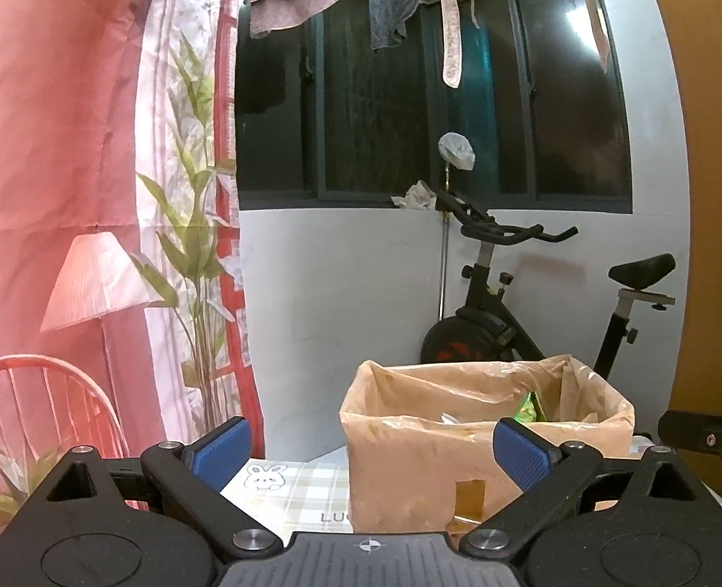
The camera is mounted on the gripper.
Distance of the checked counter at pixel (293, 490) from the lens?
~58 centimetres
Distance of the spot at (525, 3) from the lens?
~146 centimetres
Distance of the spot at (403, 157) from the lens?
~189 centimetres
Distance of the spot at (272, 69) from the lens?
~144 centimetres
Distance of the spot at (204, 36) from the lens?
~71 centimetres
Distance of the spot at (607, 516) from the lens?
~5 centimetres
From the camera's point of view, is the spot at (391, 92) more than 300 centimetres away?
no
How far would I have to move to get from the checked counter at pixel (293, 490) to the spot at (525, 3) in a straight line?
~218 centimetres
